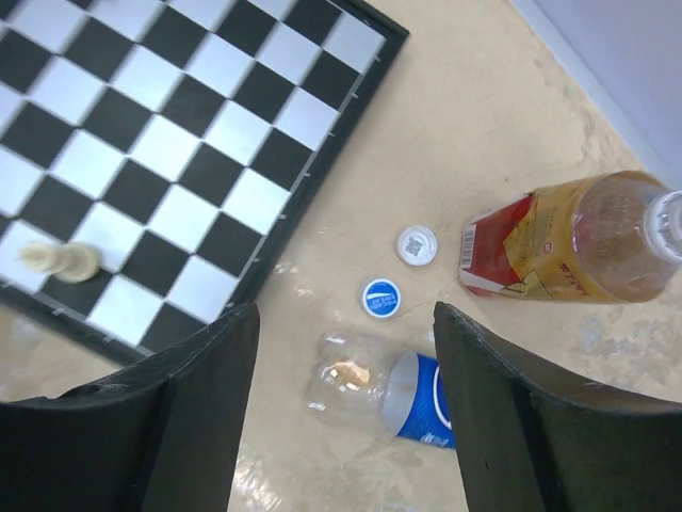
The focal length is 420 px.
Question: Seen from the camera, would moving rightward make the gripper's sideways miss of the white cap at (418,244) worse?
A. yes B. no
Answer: B

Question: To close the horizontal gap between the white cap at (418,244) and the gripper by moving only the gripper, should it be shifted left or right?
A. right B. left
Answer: A

